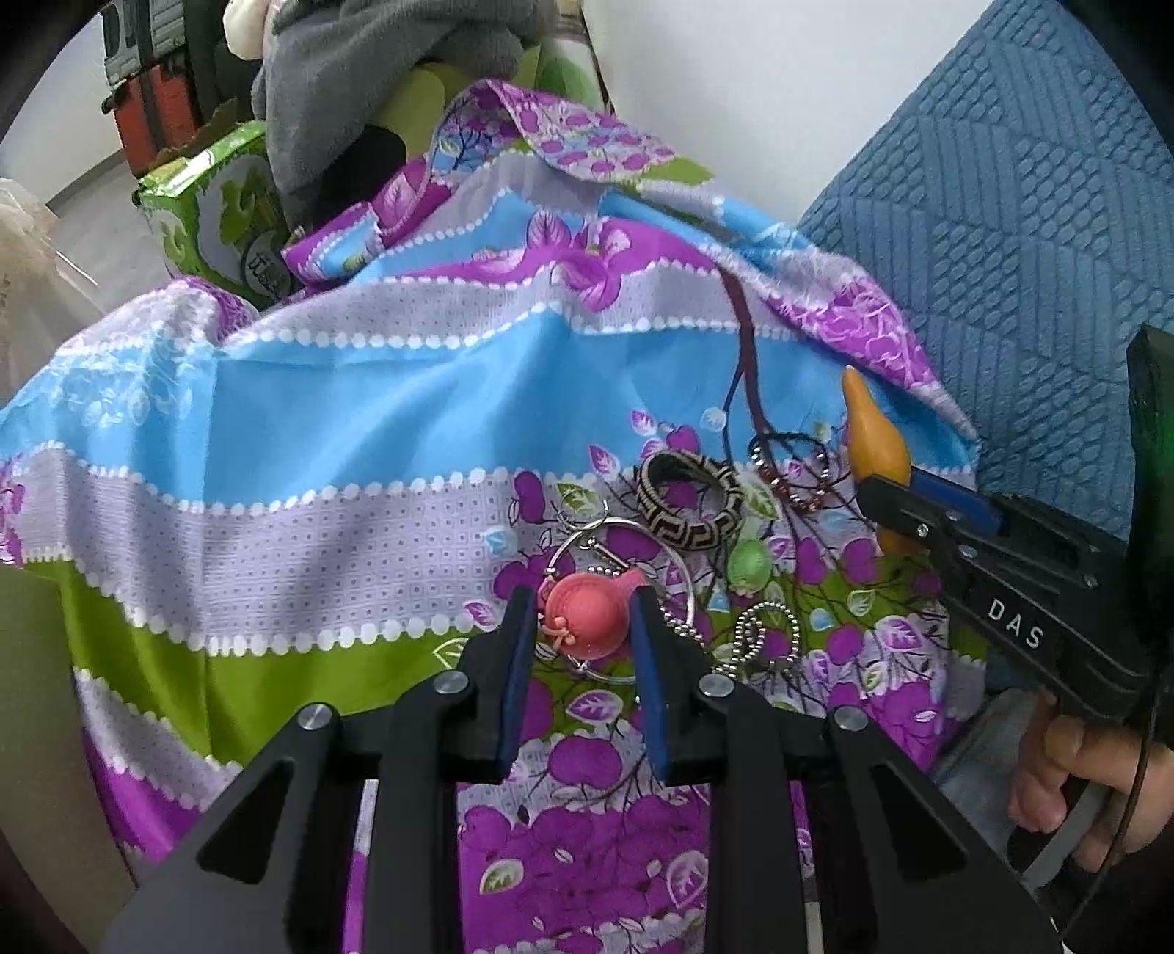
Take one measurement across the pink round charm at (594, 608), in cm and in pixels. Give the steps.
Actual size ≈ 2.7 cm
Edges: (591, 572), (599, 659)
Apparent size = sqrt((599 - 591)^2 + (659 - 572)^2) = 87 px
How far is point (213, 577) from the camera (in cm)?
12.6
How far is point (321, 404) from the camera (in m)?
0.163
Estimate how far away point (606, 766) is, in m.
0.144
